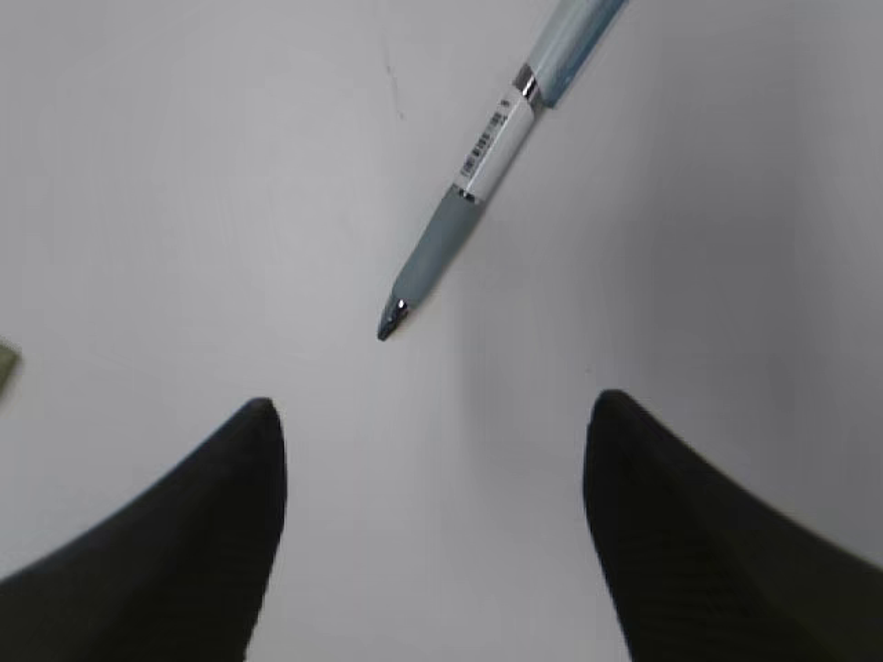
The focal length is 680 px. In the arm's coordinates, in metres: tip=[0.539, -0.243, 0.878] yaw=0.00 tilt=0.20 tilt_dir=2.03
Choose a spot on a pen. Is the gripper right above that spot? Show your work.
Pen: at (577, 24)
Going straight down, the gripper lands at: (459, 309)
Offset right in the image ≈ 0.033 m
Offset up in the image ≈ 0.084 m
Image right, in the arm's axes = (cos(yaw), sin(yaw)) = (cos(0.00), sin(0.00)) = (1.000, 0.000)
Image up, in the arm's axes = (-sin(yaw), cos(yaw)) = (0.000, 1.000)
Move = offset right × image right + offset up × image up = 0.033 × (1.000, 0.000) + 0.084 × (0.000, 1.000) = (0.033, 0.084) m
Target = tip + move = (0.539, -0.243) + (0.033, 0.084) = (0.572, -0.159) m
Length of the move = √(0.033² + 0.084²) = 0.090 m
Lined up (within 0.02 m)? 0.090 ≥ 0.02, so no
